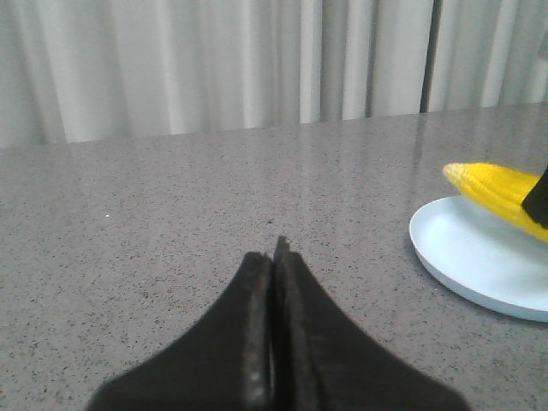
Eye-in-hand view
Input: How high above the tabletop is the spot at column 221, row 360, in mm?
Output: Relative to the tabletop, the height of the spot at column 221, row 360 is 186 millimetres.
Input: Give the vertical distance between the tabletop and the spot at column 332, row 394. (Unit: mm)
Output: Relative to the tabletop, the height of the spot at column 332, row 394 is 187 millimetres.
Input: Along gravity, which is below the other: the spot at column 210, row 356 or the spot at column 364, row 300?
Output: Of the spot at column 210, row 356 and the spot at column 364, row 300, the spot at column 364, row 300 is lower.
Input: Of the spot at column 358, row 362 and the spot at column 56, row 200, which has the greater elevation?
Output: Of the spot at column 358, row 362 and the spot at column 56, row 200, the spot at column 358, row 362 is higher.
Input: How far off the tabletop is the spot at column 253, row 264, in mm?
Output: The spot at column 253, row 264 is 173 millimetres above the tabletop.
